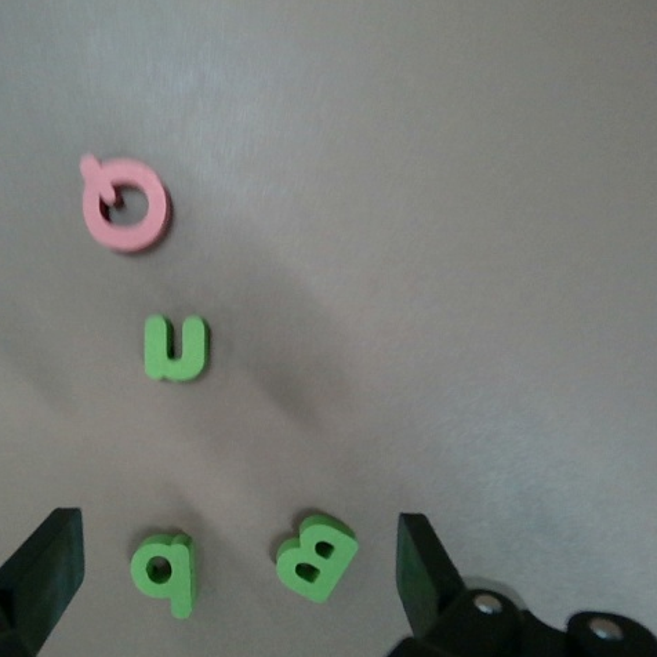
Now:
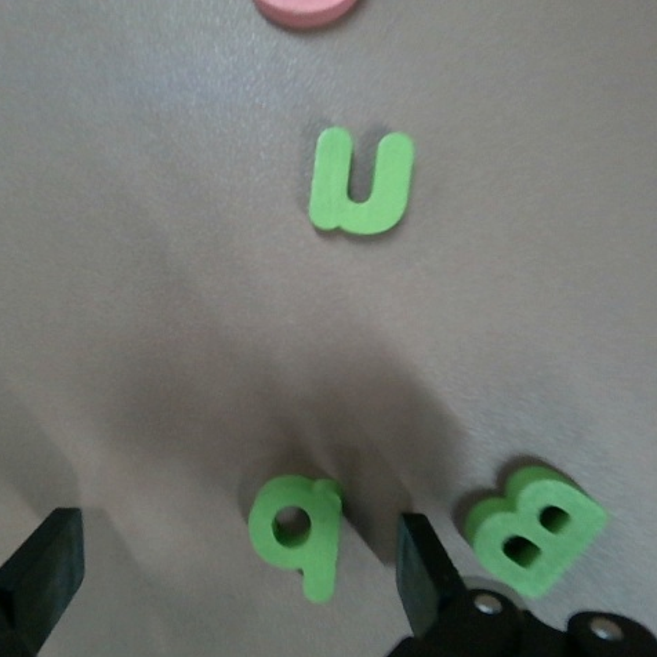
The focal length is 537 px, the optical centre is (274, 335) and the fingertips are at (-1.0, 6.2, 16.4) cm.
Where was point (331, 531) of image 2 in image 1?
[185, 570]
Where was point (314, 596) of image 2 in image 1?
[178, 615]
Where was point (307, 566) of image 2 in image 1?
[172, 595]
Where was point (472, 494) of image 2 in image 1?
[279, 535]
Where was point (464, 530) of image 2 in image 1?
[275, 561]
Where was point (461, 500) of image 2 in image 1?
[272, 540]
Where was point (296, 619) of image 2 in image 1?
[169, 632]
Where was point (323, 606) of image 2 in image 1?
[188, 621]
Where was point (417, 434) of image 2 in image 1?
[237, 499]
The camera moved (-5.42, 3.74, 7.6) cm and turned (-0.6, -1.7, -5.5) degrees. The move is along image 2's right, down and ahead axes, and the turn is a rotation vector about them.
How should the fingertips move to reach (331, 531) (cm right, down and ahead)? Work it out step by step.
In image 1: (185, 570)
Lens distortion: small
Without the rotation = (185, 570) rotated by (0.6, 1.7, 5.5) degrees = (180, 553)
Shift in x = 180 - 331 = -151 px
Pixels from centre = 180 - 274 = -94 px
Depth = (focal length * move right - pixels from centre * move ahead) / shift = (537 * (-5.42) - (-94) * 7.6) / (-151) = (-2910.54 - (-714.4)) / (-151) = -2196.14 / (-151) = 14.5 cm
Right of the camera = (x - centre x) * depth / focal length = (331 - 274) * 14.5 / 537 = 1.5 cm
Down from the camera = (y - centre y) * depth / focal length = (531 - 335) * 14.5 / 537 = 5.3 cm
Offset = (right, down, depth) - fingertips = (1.5, 5.3, 14.5) - (-1.0, 6.2, 16.4) = (2.5, -0.9, -1.9) cm
Between the fingers? maybe
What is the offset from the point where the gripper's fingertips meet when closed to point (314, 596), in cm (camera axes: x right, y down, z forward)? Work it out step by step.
In image 1: (178, 615)
Lens distortion: small
Without the rotation = (178, 615) rotated by (0.6, 1.7, 5.5) degrees = (169, 597)
Shift in x = 169 - 314 = -145 px
Pixels from centre = 169 - 274 = -105 px
Depth = (focal length * move right - pixels from centre * move ahead) / shift = (537 * (-5.42) - (-105) * 7.6) / (-145) = (-2910.54 - (-798)) / (-145) = -2112.54 / (-145) = 14.6 cm
Right of the camera = (x - centre x) * depth / focal length = (314 - 274) * 14.6 / 537 = 1.1 cm
Down from the camera = (y - centre y) * depth / focal length = (596 - 335) * 14.6 / 537 = 7.1 cm
Offset = (right, down, depth) - fingertips = (1.1, 7.1, 14.6) - (-1.0, 6.2, 16.4) = (2.1, 0.9, -1.8) cm
Between the fingers? maybe
